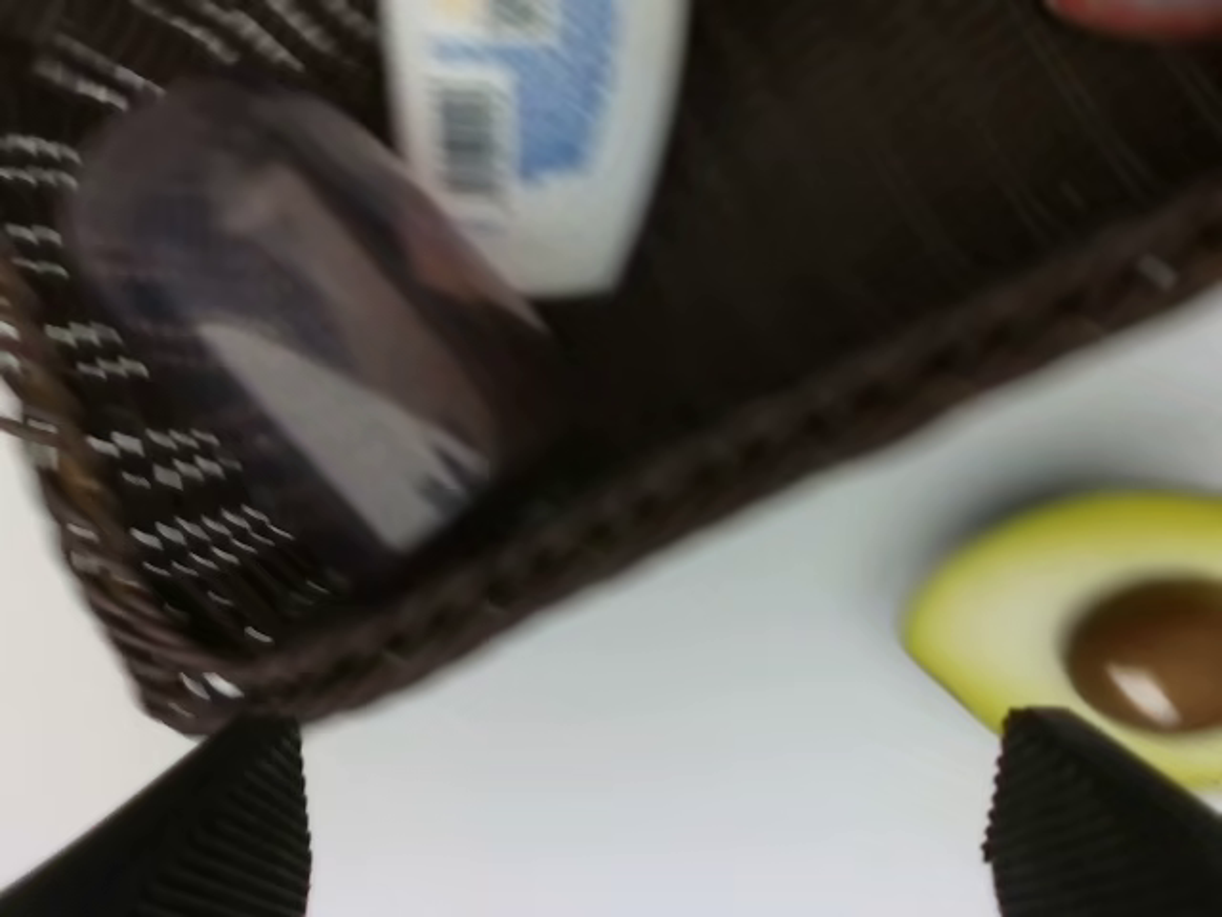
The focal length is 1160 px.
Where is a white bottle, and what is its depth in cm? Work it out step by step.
Location: (537, 134)
Edge pixels: (403, 149), (663, 149)
Apparent size = 663 - 403 = 260 px
Physical size ≈ 5.6 cm
Distance = focal length × physical size / apparent size = 1160 × 5.6 / 260 = 25.0 cm
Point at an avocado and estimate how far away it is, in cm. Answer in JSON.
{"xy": [1089, 633], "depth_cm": 23.0}
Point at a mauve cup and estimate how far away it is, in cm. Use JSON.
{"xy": [289, 325], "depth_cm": 22.9}
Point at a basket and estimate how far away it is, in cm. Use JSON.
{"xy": [764, 440], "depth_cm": 18.8}
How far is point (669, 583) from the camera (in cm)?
28.8
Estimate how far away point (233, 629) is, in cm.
22.8
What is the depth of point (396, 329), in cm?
23.0
